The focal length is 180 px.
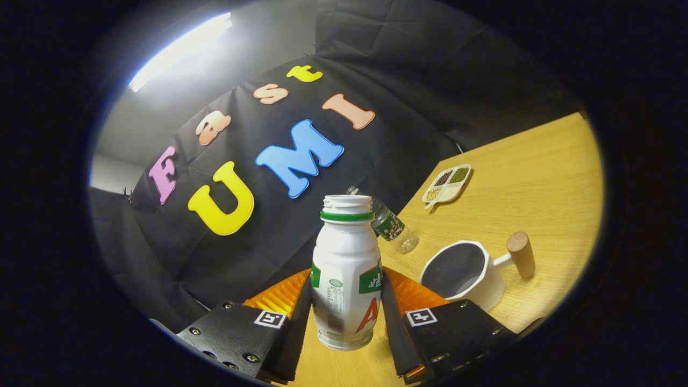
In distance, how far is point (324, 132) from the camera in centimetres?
79.9

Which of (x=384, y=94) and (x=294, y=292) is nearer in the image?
(x=294, y=292)

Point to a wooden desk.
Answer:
(537, 177)

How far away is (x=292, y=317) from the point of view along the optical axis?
0.069m

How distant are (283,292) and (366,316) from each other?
0.062m

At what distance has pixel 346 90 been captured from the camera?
0.883m

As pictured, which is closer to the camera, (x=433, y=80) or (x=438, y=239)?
(x=438, y=239)

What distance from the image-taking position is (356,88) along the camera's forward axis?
891mm

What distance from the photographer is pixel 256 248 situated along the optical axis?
62.1 cm

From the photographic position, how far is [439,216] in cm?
37.4

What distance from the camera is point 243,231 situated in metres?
0.623

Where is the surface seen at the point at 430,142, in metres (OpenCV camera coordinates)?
(0.481, -0.390, 0.913)

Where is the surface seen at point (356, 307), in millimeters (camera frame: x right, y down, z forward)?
(4, 82, 97)

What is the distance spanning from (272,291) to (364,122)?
37.35 inches

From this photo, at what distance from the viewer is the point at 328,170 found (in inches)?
29.99

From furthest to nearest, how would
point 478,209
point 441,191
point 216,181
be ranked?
point 216,181
point 441,191
point 478,209

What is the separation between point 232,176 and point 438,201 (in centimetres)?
80.1

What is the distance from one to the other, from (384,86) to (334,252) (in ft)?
3.870
